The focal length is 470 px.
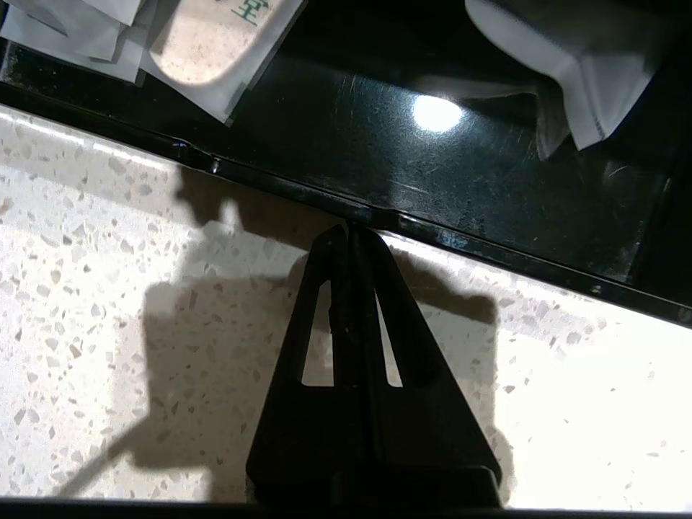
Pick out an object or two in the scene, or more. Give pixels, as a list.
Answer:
- toiletries (193, 50)

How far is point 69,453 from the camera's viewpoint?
0.502 feet

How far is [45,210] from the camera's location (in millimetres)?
149

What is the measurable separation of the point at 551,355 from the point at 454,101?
0.087 metres

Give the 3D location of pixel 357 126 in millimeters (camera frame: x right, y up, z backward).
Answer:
(3, 41, -147)

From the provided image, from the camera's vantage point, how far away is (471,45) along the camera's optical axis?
0.141 meters

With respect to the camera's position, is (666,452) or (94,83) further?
(666,452)

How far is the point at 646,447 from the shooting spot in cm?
16.0

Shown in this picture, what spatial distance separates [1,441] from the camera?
5.99 inches

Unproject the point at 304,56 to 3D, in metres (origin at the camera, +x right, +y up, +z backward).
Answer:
(-0.013, 0.062, -0.143)

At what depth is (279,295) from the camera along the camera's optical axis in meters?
0.153

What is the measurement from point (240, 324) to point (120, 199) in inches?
2.26

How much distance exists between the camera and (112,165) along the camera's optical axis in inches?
5.89

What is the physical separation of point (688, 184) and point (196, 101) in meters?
0.144

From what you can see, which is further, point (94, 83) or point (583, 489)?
point (583, 489)

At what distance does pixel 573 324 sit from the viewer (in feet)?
0.517

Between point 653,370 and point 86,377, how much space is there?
18.8cm
